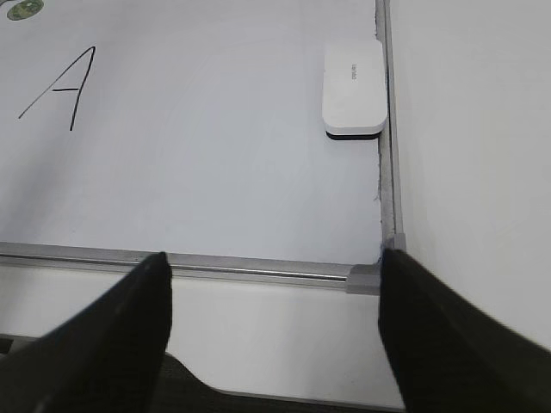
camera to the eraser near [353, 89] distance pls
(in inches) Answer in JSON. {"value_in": 16.7}
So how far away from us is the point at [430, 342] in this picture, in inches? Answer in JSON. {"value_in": 3.3}
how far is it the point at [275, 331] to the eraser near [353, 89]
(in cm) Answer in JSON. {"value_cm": 24.5}
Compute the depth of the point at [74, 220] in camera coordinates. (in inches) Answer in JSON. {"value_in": 15.9}
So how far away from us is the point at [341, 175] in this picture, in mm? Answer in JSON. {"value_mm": 395}
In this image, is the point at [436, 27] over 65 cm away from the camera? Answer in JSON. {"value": false}
